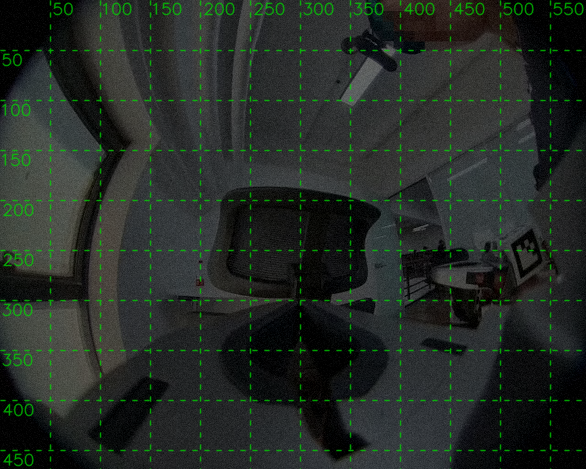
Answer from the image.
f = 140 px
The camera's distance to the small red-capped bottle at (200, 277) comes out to 0.87 meters.
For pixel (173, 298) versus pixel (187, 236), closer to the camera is pixel (173, 298).
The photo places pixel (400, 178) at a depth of 2.23 meters.
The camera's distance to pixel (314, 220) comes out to 0.18 meters.
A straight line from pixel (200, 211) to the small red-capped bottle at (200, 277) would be 0.89 meters long.
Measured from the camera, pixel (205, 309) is 1.05 meters away.
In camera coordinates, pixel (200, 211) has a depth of 1.41 meters.
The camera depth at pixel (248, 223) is 0.21 meters.
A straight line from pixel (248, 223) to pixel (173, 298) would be 1.25 meters long.
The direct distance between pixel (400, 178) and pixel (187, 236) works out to 3.53 meters.
